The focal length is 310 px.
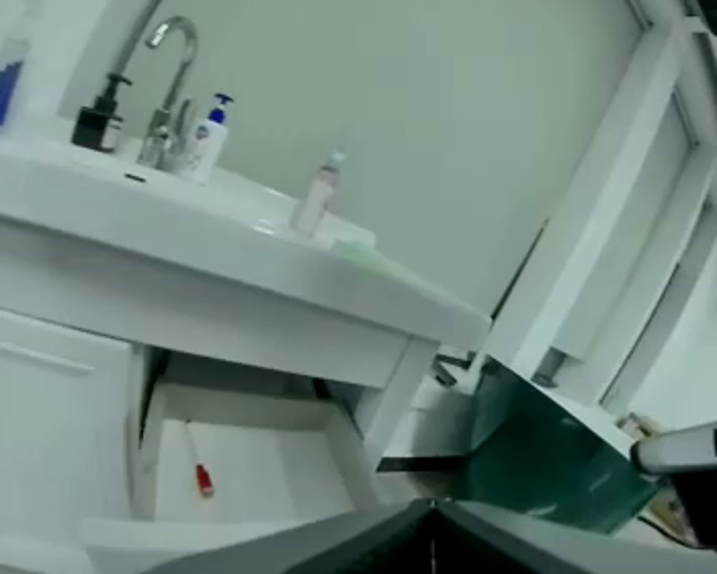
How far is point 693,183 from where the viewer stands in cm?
135.6

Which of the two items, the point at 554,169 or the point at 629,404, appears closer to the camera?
the point at 554,169

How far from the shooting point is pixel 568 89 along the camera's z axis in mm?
1039

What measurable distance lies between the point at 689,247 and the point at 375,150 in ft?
9.368

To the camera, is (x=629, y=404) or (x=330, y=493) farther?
(x=629, y=404)

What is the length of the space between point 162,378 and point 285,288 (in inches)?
8.64

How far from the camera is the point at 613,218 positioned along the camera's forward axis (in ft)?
3.667

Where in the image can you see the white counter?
(91,208)

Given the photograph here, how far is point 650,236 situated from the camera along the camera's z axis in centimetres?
152.9

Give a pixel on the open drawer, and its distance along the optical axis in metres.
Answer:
(244,468), 0.343 metres

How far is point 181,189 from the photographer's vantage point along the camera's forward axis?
538 millimetres

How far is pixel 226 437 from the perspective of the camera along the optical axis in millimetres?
370

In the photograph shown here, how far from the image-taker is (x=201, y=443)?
34.8 cm

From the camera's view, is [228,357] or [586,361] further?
[586,361]

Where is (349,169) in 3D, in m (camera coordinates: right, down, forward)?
(-0.034, -0.349, 0.934)

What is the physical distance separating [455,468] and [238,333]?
53.19 inches

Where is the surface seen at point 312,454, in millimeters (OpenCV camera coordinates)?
(-74, 231, 403)

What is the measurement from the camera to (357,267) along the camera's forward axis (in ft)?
0.939

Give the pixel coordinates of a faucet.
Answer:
[158, 138]

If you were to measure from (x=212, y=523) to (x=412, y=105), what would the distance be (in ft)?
3.543
